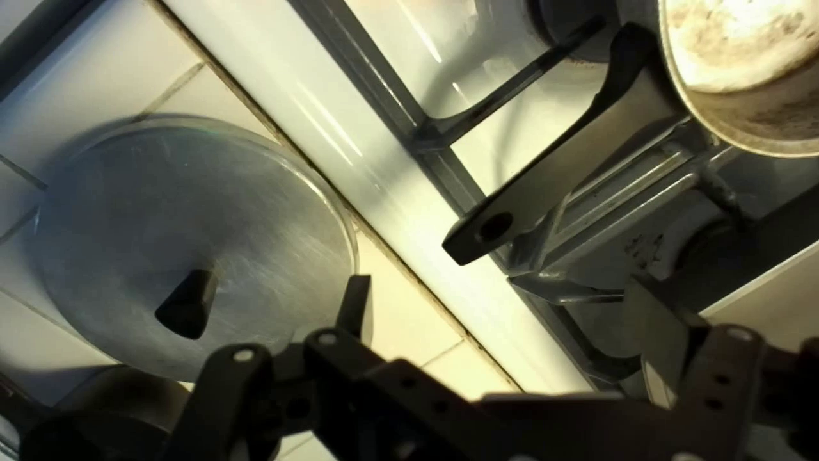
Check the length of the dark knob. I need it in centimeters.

3.2

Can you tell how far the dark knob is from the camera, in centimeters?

20.8

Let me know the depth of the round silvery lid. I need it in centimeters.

21.7

